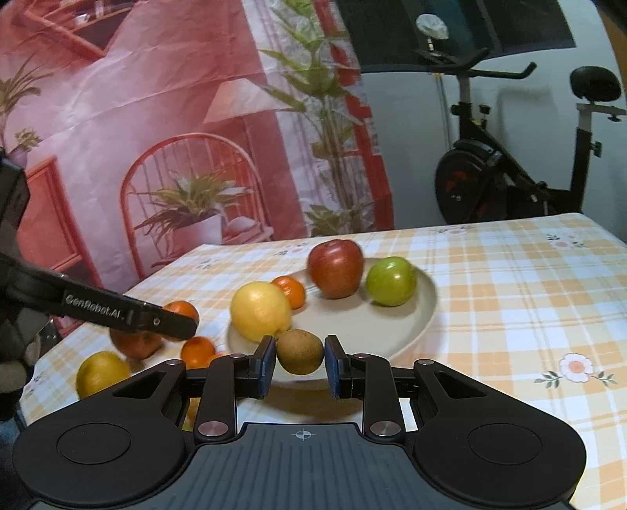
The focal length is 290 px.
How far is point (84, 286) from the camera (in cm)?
12.3
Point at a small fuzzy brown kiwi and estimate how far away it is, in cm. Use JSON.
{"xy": [299, 347], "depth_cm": 13.3}
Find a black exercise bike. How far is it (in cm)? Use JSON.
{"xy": [482, 183], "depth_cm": 102.8}
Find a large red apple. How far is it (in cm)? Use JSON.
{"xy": [336, 263], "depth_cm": 27.7}
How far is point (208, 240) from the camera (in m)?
0.795
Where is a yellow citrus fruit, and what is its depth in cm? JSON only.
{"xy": [260, 308], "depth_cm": 24.8}
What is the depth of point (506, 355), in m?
0.167
